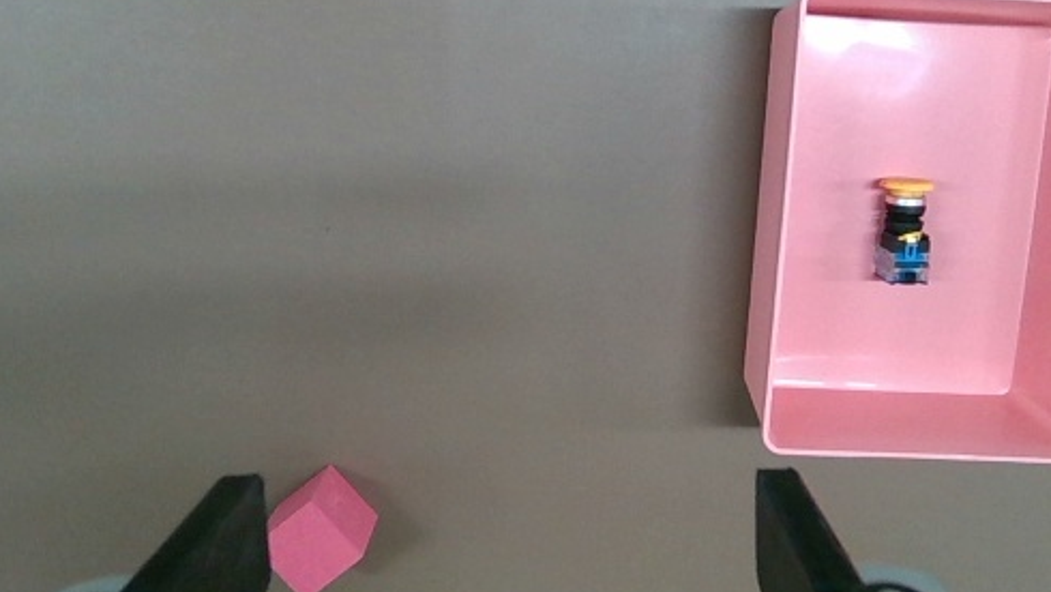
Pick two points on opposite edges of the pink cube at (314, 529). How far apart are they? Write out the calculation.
Actual size ≈ 6.8 cm
Opposite edges: (288, 499), (347, 567)
Apparent size = √((347 - 288)² + (567 - 499)²) = 90 px
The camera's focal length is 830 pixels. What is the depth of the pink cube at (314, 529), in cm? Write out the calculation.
Depth = focal length · actual size / apparent size = 830 · 6.8 / 90 = 62.7 cm
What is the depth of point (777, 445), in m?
0.583
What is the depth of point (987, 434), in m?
0.605
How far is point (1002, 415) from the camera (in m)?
0.635
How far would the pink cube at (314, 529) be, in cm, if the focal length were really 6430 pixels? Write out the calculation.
Depth = focal length · actual size / apparent size = 6430 · 6.8 / 90 = 485.8 cm
